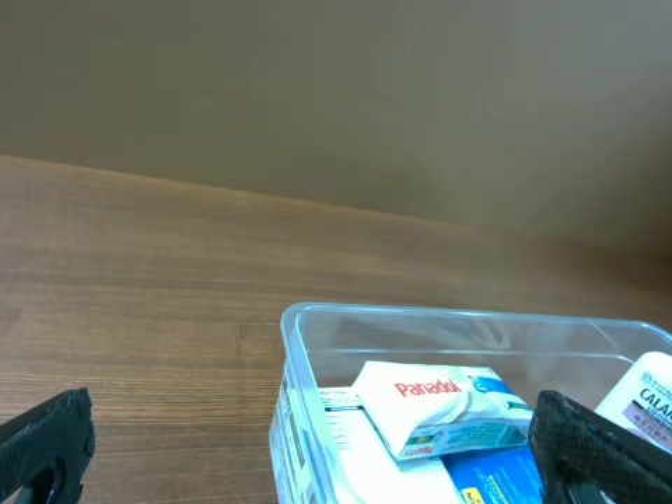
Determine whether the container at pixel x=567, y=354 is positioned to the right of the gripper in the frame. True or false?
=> True
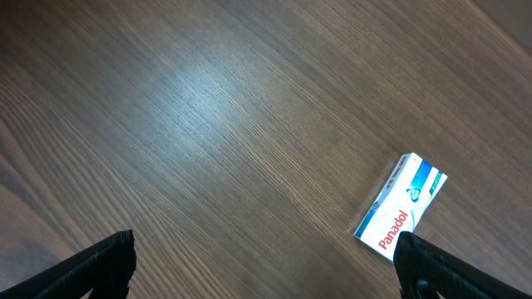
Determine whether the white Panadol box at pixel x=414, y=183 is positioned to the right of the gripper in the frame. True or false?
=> True
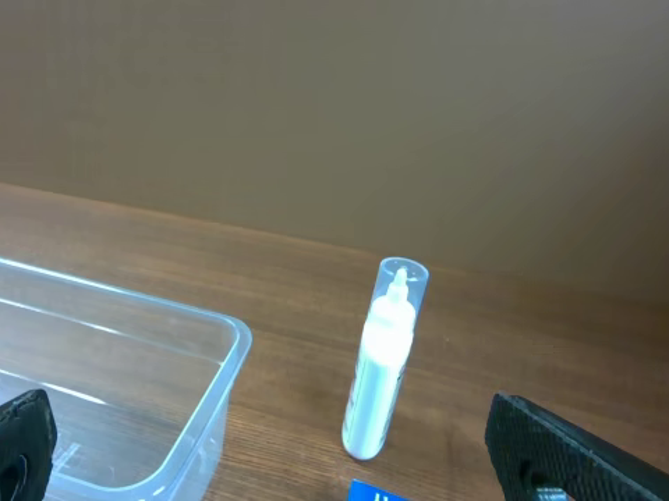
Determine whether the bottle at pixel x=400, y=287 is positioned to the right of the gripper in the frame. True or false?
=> True
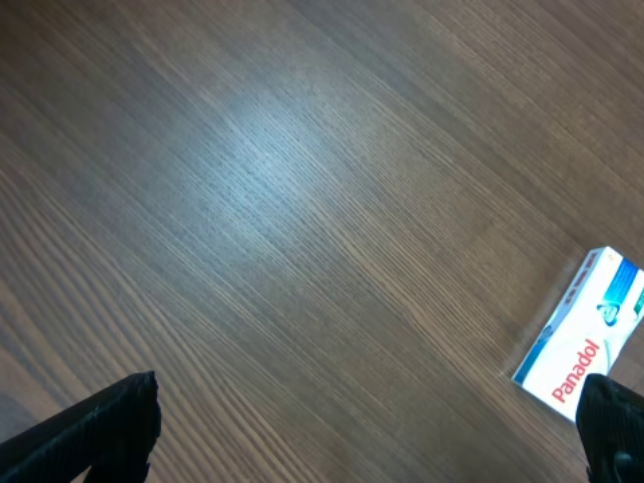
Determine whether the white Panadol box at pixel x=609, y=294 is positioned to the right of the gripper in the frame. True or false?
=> True
